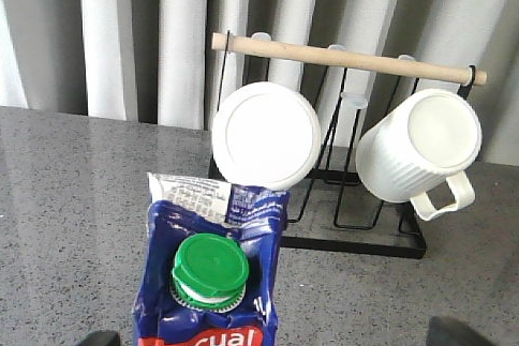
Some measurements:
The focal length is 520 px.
Prompt: Which way should the cup slide to get closer to the centre of the photo, right or left?
Response: Left.

Prompt: Put a dot at the midpoint of the round green cap near (211,264) and the cup: is the cup to the dot's left or right?
Response: Right.

Prompt: Judging sizes from this photo as if everything were the same distance away, would you overestimate or underestimate the size of the cup relative to the round green cap near (211,264)?
Response: Underestimate.

Prompt: If the image were displayed upside down on a monitor, which of the cup or the round green cap near (211,264) would a viewer see further down the screen?
Response: The cup.

Prompt: If the camera can't move and both are equally far away, which of the round green cap near (211,264) or the cup would need a more wide-angle setting to fill the picture?
Response: The cup.

Prompt: Should the photographer's focus distance for the cup be set farther or nearer compared with that for the round green cap near (211,264)?
Response: Farther.

